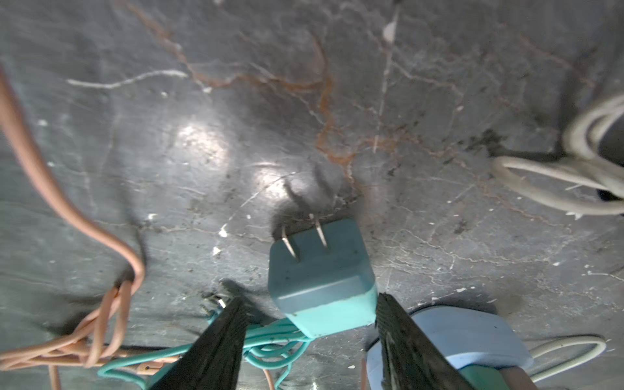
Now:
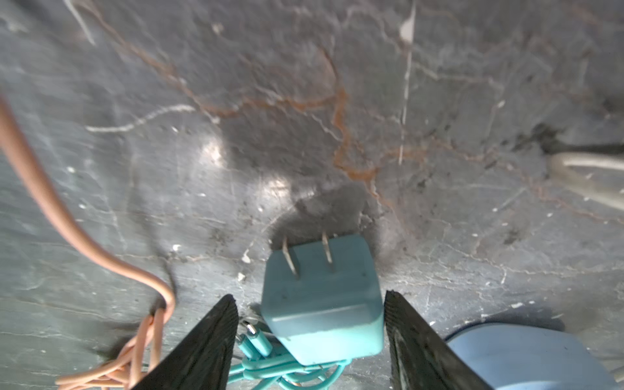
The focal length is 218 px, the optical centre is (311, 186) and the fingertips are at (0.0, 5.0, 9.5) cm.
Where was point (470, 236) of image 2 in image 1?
[427, 224]
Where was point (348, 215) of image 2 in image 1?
[325, 196]
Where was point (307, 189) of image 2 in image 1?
[289, 168]
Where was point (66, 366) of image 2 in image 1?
[7, 343]
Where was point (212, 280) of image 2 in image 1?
[185, 254]
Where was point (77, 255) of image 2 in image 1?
[38, 217]
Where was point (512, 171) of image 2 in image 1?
[465, 168]
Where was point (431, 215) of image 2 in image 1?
[396, 202]
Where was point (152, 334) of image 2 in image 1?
[117, 307]
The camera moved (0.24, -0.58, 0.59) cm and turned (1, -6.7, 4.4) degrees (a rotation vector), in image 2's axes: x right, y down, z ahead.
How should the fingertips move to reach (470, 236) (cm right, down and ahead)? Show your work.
Same point in image 1: (427, 224)
Lens distortion: small
With the camera's turn undone = (427, 224) rotated by (-1, 6.7, -4.4) degrees = (465, 220)
Disparity in y = 220 - 236 = -16 px
Pixels from centre = 220 - 186 = 34 px
Depth = (focal length * move down - pixels from centre * move ahead) / disparity = (218 * (-0.58) - 34 * 0.59) / (-16) = (-126.44 - 20.06) / (-16) = -146.5 / (-16) = 9.2 cm
Right of the camera = (x - centre x) * depth / focal length = (470 - 311) * 9.2 / 218 = 6.7 cm
Down from the camera = (y - centre y) * depth / focal length = (236 - 186) * 9.2 / 218 = 2.1 cm
Offset = (right, down, depth) - fingertips = (6.7, 2.1, 9.2) - (0.0, 5.0, 9.5) = (6.7, -2.9, -0.3) cm
Between the fingers? no
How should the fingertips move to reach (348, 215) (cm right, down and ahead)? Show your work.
Same point in image 1: (325, 196)
Lens distortion: small
With the camera's turn undone = (325, 196) rotated by (-1, 6.7, -4.4) degrees = (352, 198)
Disparity in y = 198 - 215 = -17 px
Pixels from centre = 198 - 186 = 12 px
Depth = (focal length * move down - pixels from centre * move ahead) / disparity = (218 * (-0.58) - 12 * 0.59) / (-17) = (-126.44 - 7.08) / (-17) = -133.52 / (-17) = 7.9 cm
Right of the camera = (x - centre x) * depth / focal length = (348 - 311) * 7.9 / 218 = 1.3 cm
Down from the camera = (y - centre y) * depth / focal length = (215 - 186) * 7.9 / 218 = 1.1 cm
Offset = (right, down, depth) - fingertips = (1.3, 1.1, 7.9) - (0.0, 5.0, 9.5) = (1.3, -3.9, -1.6) cm
Between the fingers? no
